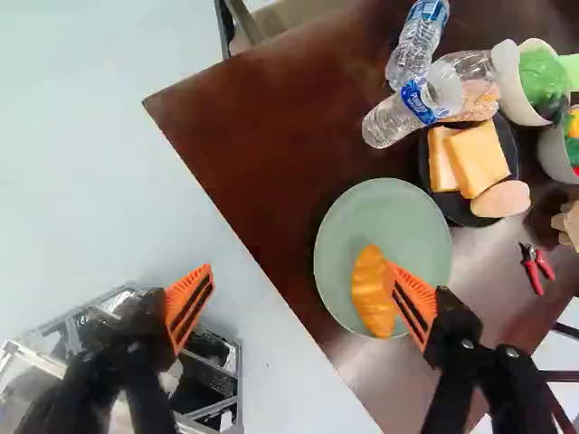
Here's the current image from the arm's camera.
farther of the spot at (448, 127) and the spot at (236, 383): spot at (236, 383)
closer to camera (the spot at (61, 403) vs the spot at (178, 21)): spot at (61, 403)
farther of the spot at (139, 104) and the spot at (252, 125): spot at (139, 104)
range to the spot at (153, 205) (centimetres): 95.4
